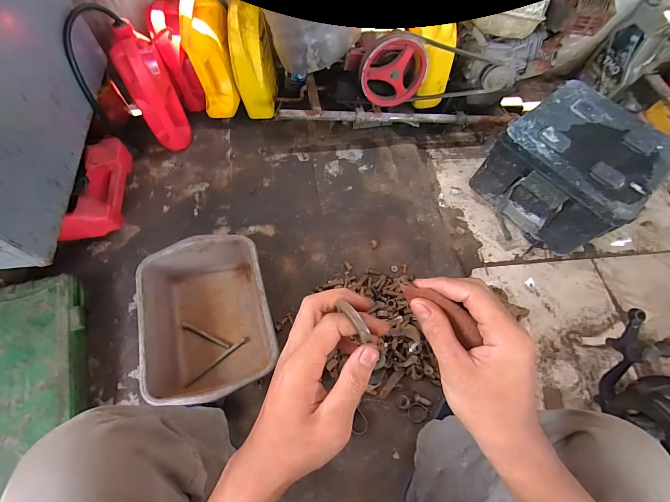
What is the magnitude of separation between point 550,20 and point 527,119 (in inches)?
10.49

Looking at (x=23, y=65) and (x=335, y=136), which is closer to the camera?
(x=23, y=65)

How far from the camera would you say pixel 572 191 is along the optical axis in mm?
754

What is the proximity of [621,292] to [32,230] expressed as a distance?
1423mm

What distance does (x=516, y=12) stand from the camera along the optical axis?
795mm

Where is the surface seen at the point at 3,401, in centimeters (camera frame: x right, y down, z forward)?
(-64.9, 29.6, 60.0)

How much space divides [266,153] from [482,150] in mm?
736

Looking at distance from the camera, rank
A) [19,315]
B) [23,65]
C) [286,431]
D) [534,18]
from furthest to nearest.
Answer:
1. [534,18]
2. [19,315]
3. [23,65]
4. [286,431]

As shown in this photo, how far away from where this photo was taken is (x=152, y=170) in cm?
93.8

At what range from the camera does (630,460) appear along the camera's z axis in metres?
0.266

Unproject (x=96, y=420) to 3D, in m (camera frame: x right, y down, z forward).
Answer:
(-0.221, 0.158, 0.284)

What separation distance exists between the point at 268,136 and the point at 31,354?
82.6 centimetres

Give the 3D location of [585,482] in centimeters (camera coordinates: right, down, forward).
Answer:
(22.9, 21.1, 28.0)

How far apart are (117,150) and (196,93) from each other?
306mm

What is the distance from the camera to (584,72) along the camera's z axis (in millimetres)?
1171

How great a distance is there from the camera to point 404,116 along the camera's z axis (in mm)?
952

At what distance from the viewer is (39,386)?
0.613 m

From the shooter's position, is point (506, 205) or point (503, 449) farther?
point (506, 205)

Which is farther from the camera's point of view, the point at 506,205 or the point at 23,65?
the point at 506,205

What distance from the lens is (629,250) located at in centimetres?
93.9

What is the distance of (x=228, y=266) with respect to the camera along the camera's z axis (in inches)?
31.64

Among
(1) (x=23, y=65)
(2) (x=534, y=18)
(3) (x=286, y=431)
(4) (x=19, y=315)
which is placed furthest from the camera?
(2) (x=534, y=18)

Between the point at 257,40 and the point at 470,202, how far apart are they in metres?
0.800
